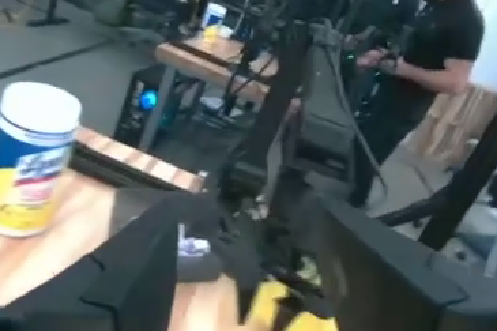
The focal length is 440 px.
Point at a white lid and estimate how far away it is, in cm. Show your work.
Position in the image: (41, 108)
Opposite edges: (1, 98), (79, 117)
Size in pixels = sqrt((79 - 1)**2 + (117 - 98)**2) = 80 px
True size ~ 10.6 cm
Depth = focal length * true size / size in pixels = 440 * 10.6 / 80 = 58.3 cm
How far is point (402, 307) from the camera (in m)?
0.066
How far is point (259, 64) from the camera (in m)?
2.264
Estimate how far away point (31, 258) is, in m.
0.635
